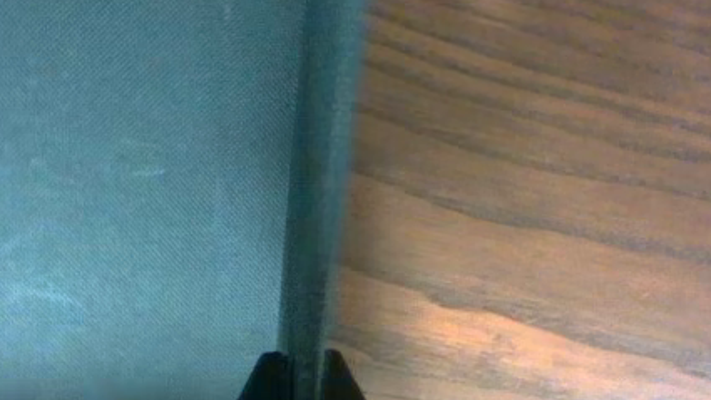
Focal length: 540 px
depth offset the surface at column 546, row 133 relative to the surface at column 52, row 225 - 2.6 centimetres
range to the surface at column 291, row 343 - 14.5 centimetres
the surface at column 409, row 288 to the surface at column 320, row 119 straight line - 5.2 centimetres
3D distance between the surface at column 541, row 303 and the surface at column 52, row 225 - 13.4 centimetres
